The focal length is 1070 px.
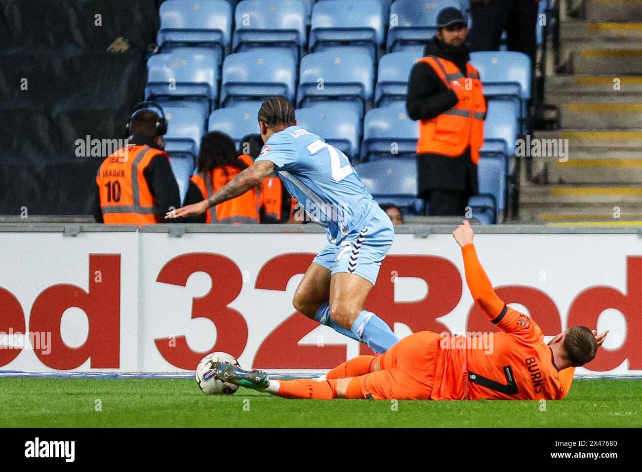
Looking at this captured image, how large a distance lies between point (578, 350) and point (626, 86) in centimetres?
615

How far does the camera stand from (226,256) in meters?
7.84

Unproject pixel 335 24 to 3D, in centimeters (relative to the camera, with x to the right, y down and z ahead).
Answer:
(16, -237, 1205)

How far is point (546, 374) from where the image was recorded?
18.7ft

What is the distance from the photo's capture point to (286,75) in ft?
38.0

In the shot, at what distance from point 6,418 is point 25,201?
19.9ft

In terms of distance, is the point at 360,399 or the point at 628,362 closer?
the point at 360,399

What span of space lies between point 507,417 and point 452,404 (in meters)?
0.52

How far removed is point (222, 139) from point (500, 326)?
3568 mm

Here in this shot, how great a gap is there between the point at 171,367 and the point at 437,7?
5.85 m

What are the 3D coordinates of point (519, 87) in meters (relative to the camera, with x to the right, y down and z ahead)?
(1.96, -1.47, 10.62)

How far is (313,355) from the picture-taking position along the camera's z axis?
7.84 m

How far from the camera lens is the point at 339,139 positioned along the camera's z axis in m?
10.5

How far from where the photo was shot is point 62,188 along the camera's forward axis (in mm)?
10922

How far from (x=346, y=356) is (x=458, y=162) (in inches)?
77.0

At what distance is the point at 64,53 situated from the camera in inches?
479

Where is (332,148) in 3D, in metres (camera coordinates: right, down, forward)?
(0.07, -0.53, 6.56)

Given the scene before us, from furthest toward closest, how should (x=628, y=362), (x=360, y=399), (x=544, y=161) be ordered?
(x=544, y=161) → (x=628, y=362) → (x=360, y=399)

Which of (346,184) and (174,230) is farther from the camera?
(174,230)

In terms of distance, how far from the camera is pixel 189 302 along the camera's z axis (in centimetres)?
784

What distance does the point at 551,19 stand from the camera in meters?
11.9
